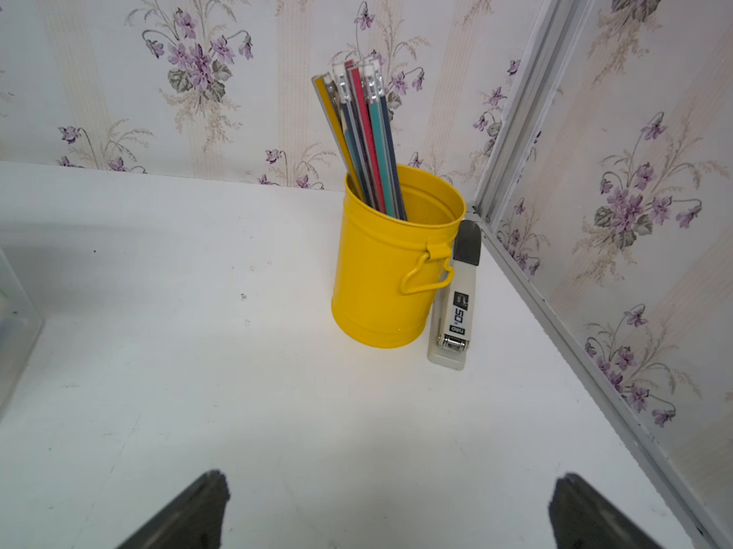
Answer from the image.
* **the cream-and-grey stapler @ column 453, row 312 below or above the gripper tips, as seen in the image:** Above.
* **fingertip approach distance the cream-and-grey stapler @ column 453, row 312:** 20 centimetres.
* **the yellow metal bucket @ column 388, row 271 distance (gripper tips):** 17 centimetres.
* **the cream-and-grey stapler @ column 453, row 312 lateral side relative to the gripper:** Right.
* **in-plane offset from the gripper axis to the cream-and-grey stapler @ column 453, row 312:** Right 6 centimetres and down 5 centimetres.
